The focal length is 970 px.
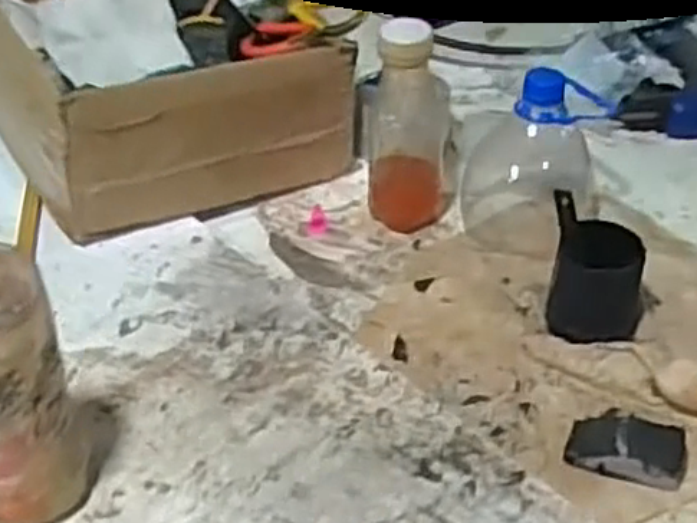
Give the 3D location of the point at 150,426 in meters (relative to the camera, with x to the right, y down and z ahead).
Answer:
(-0.123, 0.102, 0.606)

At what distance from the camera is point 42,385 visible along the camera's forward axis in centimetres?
49.2

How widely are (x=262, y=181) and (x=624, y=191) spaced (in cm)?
30.7

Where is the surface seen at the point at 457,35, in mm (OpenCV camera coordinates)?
(117, -243, 1042)

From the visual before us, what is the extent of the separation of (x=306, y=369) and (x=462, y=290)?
12.5 centimetres

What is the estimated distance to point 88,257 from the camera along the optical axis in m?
0.736

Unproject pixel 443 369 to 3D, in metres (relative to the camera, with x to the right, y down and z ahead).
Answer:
(0.064, 0.073, 0.654)

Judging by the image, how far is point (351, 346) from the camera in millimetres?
663

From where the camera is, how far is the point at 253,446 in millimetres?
592

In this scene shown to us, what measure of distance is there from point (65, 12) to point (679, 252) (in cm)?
51.8

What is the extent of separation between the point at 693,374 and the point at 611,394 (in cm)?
5.4

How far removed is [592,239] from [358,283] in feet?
0.584

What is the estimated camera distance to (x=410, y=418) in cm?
60.6

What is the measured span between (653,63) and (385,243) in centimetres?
39.0

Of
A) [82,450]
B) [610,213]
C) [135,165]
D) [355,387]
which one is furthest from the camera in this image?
[610,213]

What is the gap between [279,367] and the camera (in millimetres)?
647

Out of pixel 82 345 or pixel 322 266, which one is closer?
pixel 82 345

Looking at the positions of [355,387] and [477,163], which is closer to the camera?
[355,387]

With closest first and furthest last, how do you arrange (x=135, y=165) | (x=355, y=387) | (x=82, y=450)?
(x=82, y=450)
(x=355, y=387)
(x=135, y=165)

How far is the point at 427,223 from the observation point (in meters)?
0.789

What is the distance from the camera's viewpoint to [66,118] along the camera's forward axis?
67.6 cm

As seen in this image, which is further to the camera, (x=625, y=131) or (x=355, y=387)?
(x=625, y=131)

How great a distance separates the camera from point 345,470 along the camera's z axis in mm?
576
